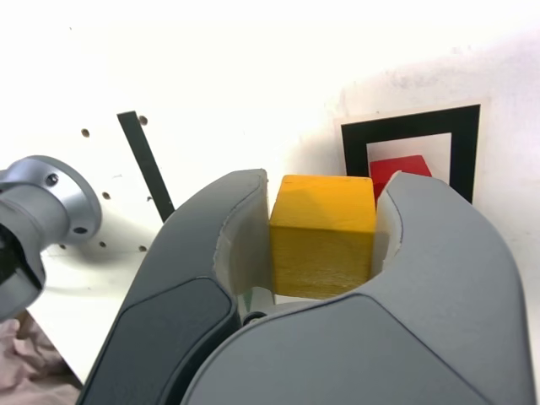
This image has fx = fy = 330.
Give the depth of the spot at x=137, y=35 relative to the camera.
about 10.0 in
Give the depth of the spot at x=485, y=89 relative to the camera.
about 8.9 in
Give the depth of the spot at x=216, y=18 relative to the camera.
about 9.4 in
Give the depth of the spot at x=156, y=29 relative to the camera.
about 9.8 in
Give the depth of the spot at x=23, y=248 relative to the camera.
about 11.3 in
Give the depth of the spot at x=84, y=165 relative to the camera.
about 12.8 in
